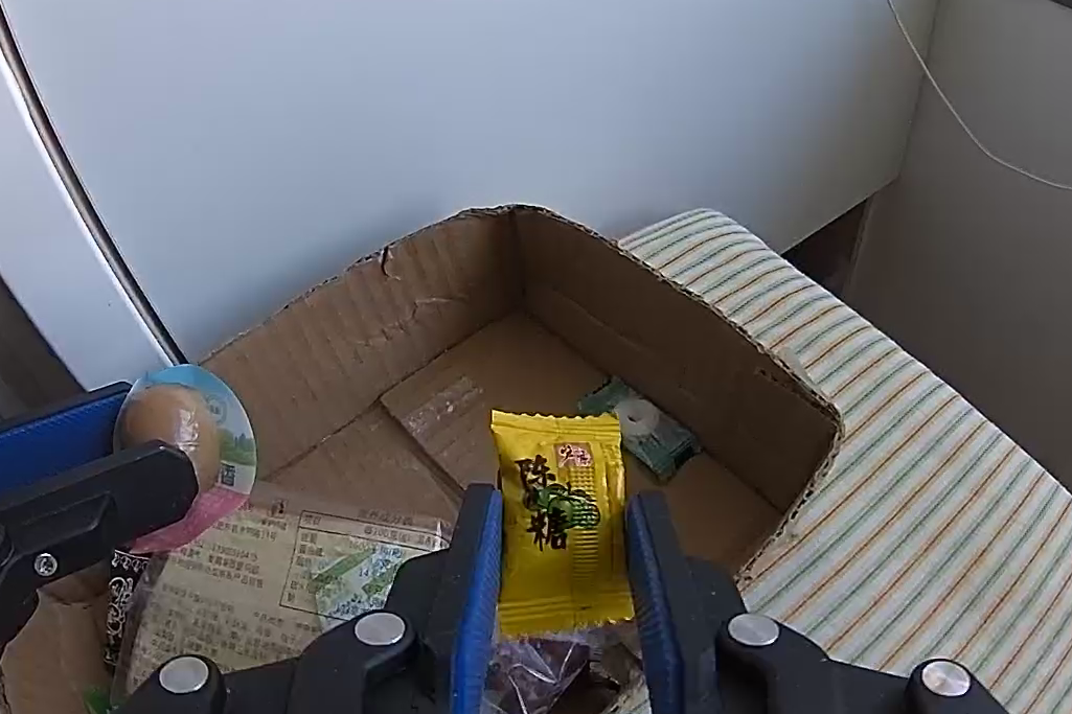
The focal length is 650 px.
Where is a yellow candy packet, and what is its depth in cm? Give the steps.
Position in the image: (561, 465)
Opposite edges: (558, 417), (565, 629)
Size in pixels = sqrt((565 - 558)^2 + (629 - 417)^2) = 212 px
Physical size ≈ 4.2 cm
Distance from the camera = focal length * physical size / size in pixels = 650 * 4.2 / 212 = 12.9 cm
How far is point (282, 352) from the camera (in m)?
0.225
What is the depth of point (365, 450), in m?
0.247
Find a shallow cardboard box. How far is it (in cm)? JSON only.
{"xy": [369, 389], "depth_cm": 25.7}
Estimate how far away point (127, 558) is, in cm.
19.3
